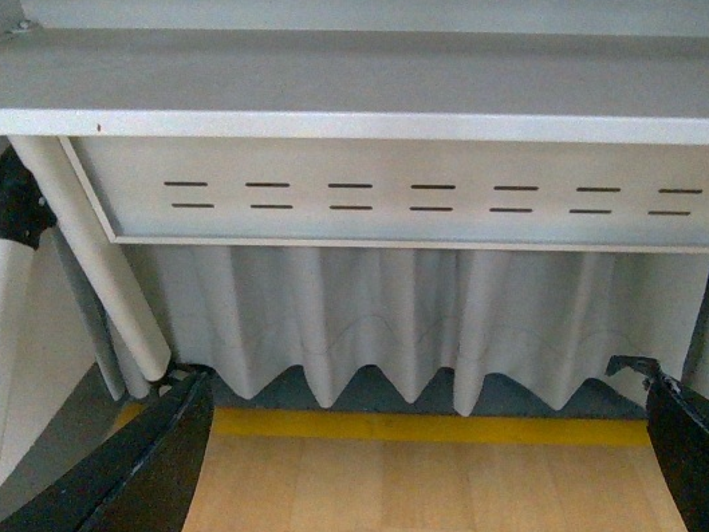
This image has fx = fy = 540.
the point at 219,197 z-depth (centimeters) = 58
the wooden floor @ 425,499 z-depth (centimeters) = 73
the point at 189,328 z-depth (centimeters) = 81
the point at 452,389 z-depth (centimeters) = 85
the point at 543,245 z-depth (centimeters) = 60
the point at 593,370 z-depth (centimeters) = 78
